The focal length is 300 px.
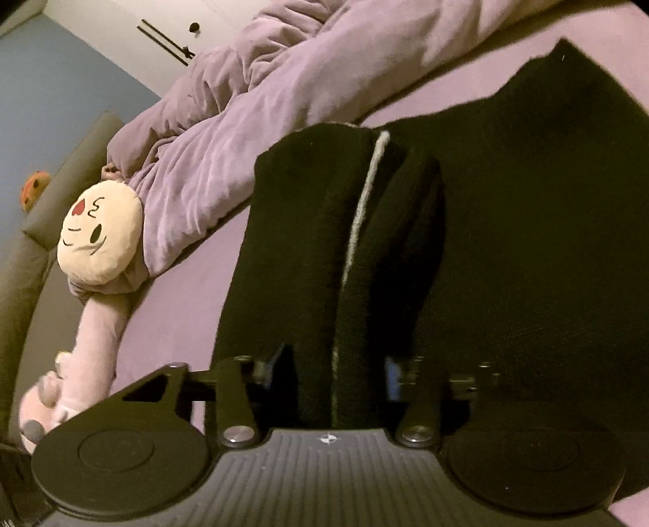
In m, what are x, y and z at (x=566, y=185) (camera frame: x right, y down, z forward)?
(0.140, -0.053, 0.133)

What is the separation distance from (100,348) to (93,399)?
0.432 ft

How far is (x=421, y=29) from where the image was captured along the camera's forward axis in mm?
258

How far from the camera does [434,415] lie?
0.062 meters

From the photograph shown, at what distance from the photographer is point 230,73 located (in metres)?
0.573

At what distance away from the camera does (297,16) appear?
52.3 centimetres

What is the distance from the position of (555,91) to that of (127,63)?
259.0 cm

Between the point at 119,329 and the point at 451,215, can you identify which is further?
the point at 119,329

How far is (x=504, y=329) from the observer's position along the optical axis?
0.127 meters

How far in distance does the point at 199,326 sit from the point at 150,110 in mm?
949

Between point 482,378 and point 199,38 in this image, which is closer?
point 482,378

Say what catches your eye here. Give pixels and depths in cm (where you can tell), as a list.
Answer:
- blue wall (53, 93)
- rumpled lilac duvet (252, 122): 39.4 cm

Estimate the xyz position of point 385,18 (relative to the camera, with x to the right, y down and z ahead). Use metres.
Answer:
(0.069, -0.313, 0.264)

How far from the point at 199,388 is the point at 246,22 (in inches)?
82.76

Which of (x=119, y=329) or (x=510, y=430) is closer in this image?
(x=510, y=430)

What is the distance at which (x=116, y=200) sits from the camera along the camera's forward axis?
0.560 m

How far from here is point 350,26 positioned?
0.286 m

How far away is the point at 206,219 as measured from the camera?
1.577ft
